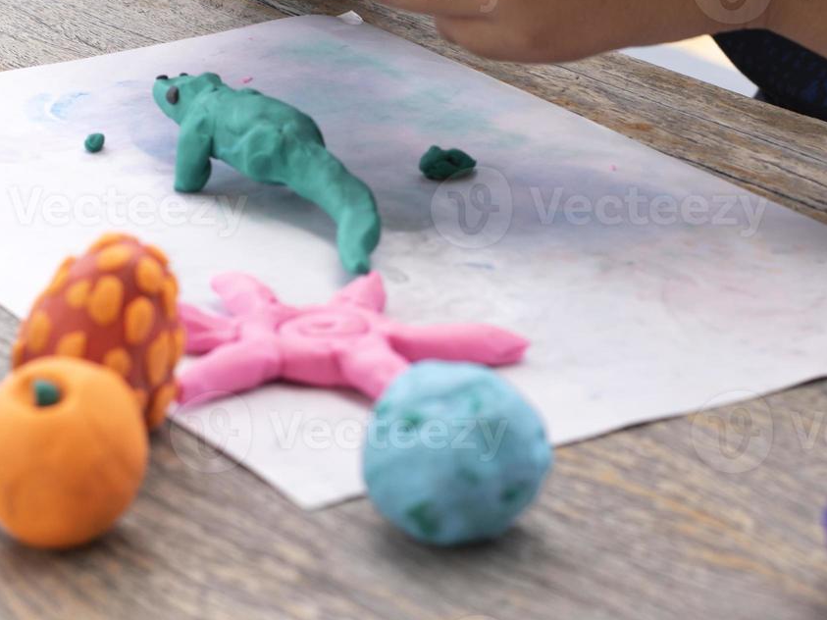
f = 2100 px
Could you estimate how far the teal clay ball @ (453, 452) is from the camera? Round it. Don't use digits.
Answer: thirty-six centimetres
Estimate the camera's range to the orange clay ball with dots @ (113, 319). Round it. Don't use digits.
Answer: thirty-eight centimetres
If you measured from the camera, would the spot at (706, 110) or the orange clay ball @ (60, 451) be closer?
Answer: the orange clay ball @ (60, 451)
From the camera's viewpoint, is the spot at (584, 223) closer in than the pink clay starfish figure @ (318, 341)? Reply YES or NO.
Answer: NO
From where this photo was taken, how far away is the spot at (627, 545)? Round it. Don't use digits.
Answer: thirty-seven centimetres
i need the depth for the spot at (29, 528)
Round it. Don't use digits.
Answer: thirty-six centimetres
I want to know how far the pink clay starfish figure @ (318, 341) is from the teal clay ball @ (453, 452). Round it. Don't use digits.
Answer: six centimetres
